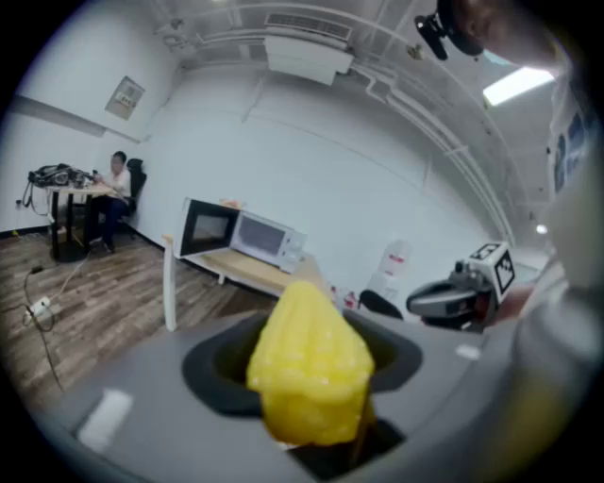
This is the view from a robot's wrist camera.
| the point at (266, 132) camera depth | 146.8 centimetres. |
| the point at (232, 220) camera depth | 75.0 centimetres. |
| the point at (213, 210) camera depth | 58.7 centimetres. |
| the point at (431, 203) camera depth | 167.3 centimetres. |
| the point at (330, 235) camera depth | 164.7 centimetres. |
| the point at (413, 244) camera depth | 173.4 centimetres. |
